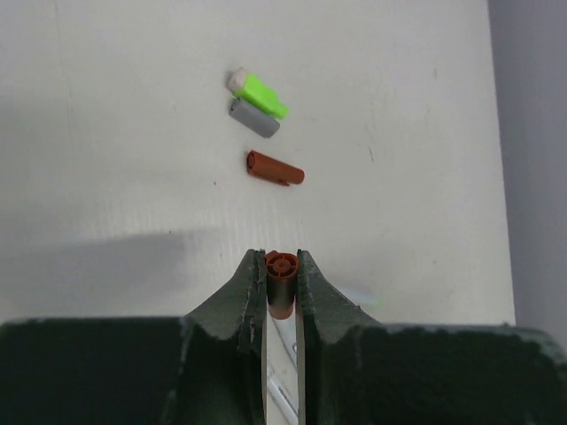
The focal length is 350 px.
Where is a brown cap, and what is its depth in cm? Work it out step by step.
Location: (264, 167)
Opposite edges: (270, 181), (278, 161)
Size in the image = √((278 − 270)² + (181 − 161)²) = 22 px
Actual size ≈ 1.3 cm
Depth = focal length × actual size ÷ size in the image = 350 × 1.3 ÷ 22 = 20.7 cm
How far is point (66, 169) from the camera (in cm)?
15.5
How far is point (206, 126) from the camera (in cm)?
19.9
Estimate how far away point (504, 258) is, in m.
0.47
